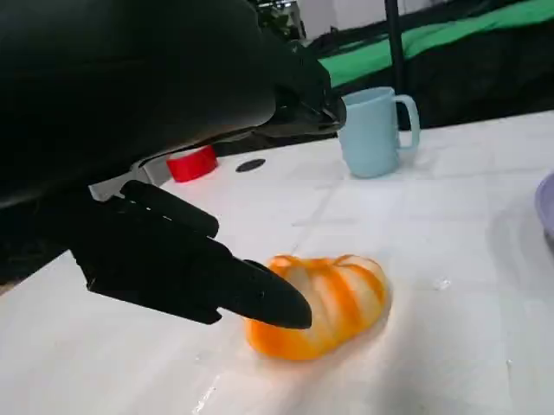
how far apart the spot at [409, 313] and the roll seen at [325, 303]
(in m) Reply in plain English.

I'd say 0.07 m.

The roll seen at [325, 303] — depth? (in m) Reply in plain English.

0.20 m or so.

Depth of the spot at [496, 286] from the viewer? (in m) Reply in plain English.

Somewhere near 0.23 m.

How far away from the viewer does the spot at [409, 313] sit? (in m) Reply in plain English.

I'd say 0.23 m.

